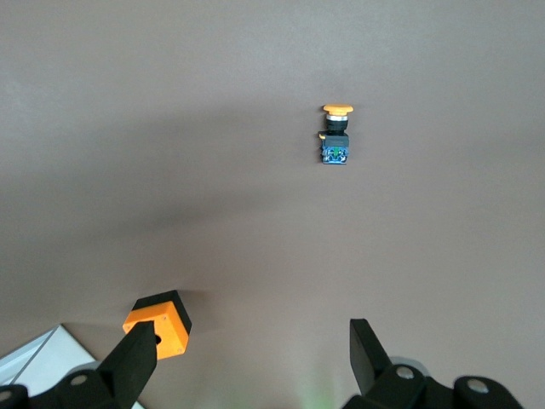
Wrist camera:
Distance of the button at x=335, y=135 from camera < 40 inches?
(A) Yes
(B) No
(A)
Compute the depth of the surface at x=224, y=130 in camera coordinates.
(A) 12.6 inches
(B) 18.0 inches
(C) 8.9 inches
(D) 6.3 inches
(B)
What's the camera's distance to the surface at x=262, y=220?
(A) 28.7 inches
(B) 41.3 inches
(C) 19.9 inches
(C)
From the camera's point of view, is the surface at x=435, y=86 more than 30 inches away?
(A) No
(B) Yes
(A)
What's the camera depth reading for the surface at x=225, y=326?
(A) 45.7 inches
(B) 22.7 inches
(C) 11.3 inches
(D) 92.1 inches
(B)
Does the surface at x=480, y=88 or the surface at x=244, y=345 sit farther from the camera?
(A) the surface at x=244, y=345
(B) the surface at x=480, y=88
(A)
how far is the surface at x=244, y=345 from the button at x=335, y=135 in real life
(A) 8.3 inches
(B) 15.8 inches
(B)
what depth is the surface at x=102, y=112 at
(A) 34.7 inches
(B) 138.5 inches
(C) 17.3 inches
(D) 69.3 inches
(C)
